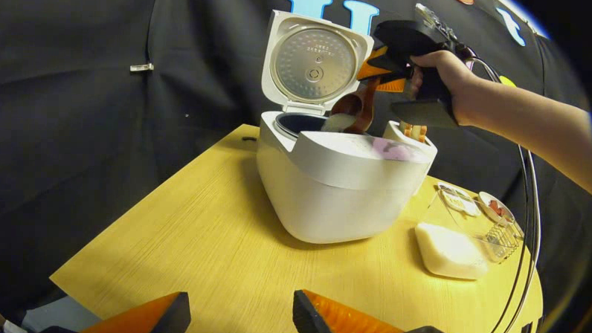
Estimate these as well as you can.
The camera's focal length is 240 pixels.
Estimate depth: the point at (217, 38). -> around 696 millimeters
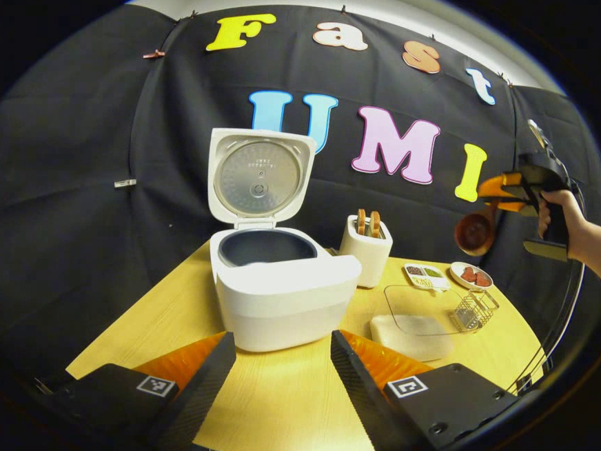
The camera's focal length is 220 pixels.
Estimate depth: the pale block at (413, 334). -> around 357 millimeters
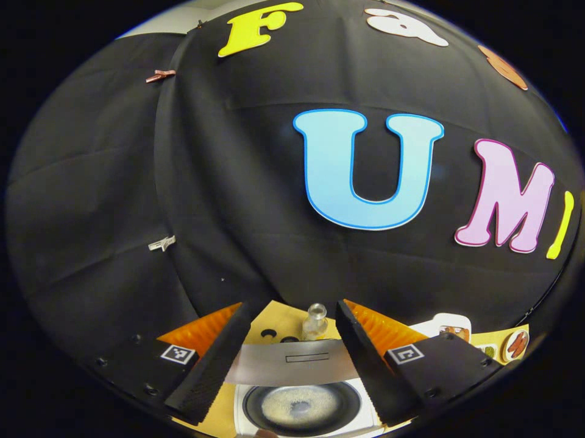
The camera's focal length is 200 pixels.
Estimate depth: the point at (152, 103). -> around 407 millimeters
